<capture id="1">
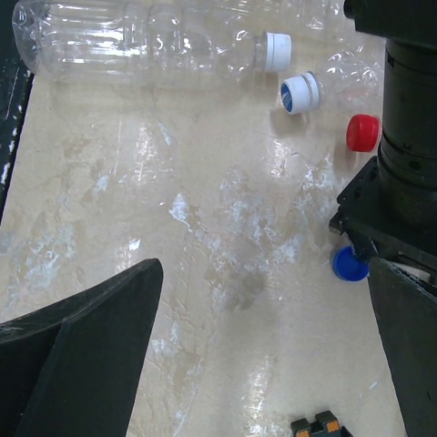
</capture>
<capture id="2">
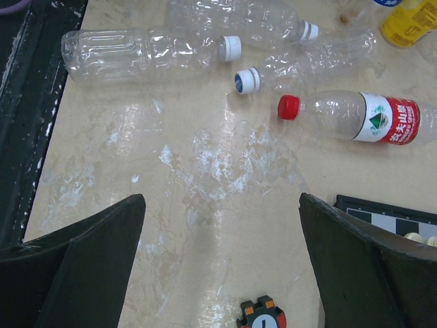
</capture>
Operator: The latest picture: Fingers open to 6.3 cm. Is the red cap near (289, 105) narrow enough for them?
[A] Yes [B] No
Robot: [A] Yes
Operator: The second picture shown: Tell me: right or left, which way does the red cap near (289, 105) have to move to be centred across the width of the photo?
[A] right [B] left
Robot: [B] left
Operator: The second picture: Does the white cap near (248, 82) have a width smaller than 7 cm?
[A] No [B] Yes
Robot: [B] Yes
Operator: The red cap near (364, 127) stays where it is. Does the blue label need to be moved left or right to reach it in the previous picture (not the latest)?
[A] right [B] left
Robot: [A] right
